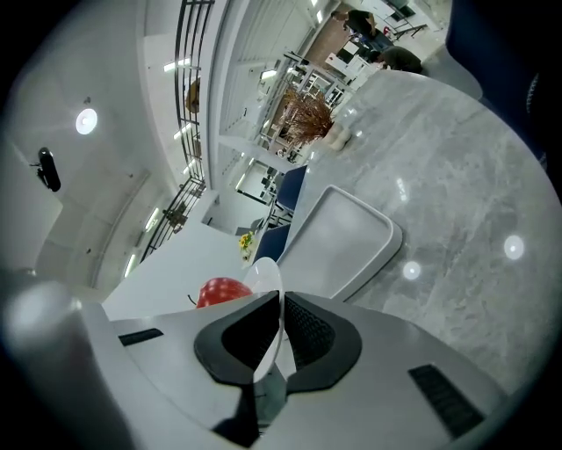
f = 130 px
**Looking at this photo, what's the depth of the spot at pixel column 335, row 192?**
33.9 cm

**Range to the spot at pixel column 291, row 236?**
54.7 cm

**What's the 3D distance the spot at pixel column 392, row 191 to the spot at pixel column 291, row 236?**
40.1 cm

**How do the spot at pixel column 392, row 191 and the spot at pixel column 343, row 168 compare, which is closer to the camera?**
the spot at pixel column 392, row 191

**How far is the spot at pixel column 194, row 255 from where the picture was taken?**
240.0 cm

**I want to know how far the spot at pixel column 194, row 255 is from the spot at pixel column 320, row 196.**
285.6 cm

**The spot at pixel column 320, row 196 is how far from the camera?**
36.9 cm

